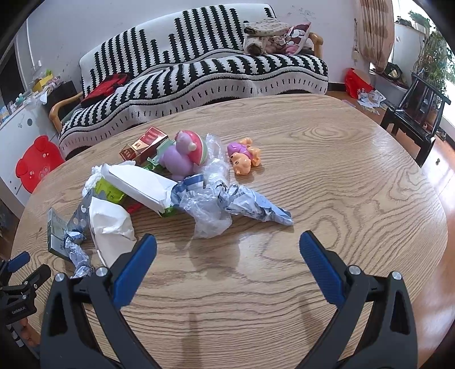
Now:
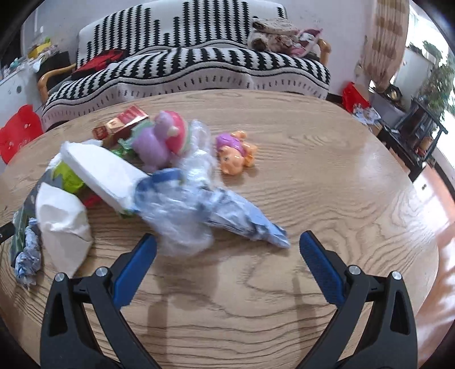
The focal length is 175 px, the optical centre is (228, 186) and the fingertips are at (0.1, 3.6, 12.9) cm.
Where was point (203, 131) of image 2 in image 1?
[215, 143]
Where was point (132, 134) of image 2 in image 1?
[157, 152]
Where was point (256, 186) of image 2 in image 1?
[263, 181]
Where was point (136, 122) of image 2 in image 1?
[158, 142]
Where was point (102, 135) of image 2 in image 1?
[131, 156]
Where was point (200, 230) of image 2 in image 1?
[222, 216]
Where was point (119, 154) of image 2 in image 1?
[150, 169]
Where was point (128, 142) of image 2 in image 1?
[154, 159]
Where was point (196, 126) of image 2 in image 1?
[209, 139]
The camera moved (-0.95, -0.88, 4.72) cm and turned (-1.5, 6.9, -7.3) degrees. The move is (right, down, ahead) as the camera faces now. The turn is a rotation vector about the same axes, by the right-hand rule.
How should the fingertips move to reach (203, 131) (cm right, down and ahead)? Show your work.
Match in image 1: (215, 143)
Lens distortion: small
Without the rotation = (215, 143) rotated by (1.5, -6.9, 7.3) degrees = (199, 135)
Shift in x = 199 − 203 = -4 px, too small to triangulate
Estimated depth ≈ 18.7 cm
Right of the camera ≈ -2.8 cm
Down from the camera ≈ -6.1 cm
From the fingertips = (right, down, depth) − fingertips = (-2.8, -6.1, 18.7) − (0.1, 3.6, 12.9) = (-2.9, -9.7, 5.8) cm
Between the fingers? no
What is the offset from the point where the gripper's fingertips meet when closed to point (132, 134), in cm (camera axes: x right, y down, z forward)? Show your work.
Match in image 1: (157, 152)
Lens distortion: too large to triangulate
Estimated depth ≈ 20.6 cm
Right of the camera ≈ -13.2 cm
Down from the camera ≈ -7.1 cm
From the fingertips = (right, down, depth) − fingertips = (-13.2, -7.1, 20.6) − (0.1, 3.6, 12.9) = (-13.3, -10.7, 7.7) cm
Between the fingers? no
